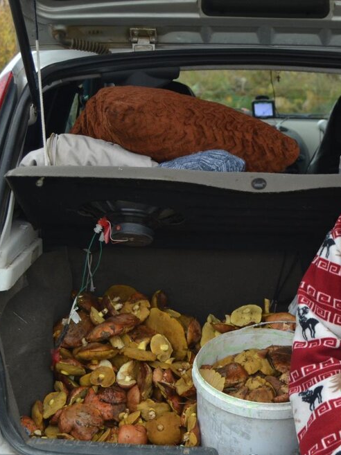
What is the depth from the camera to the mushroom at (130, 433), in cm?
215.0
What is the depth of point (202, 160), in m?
2.441
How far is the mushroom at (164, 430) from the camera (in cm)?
220.7
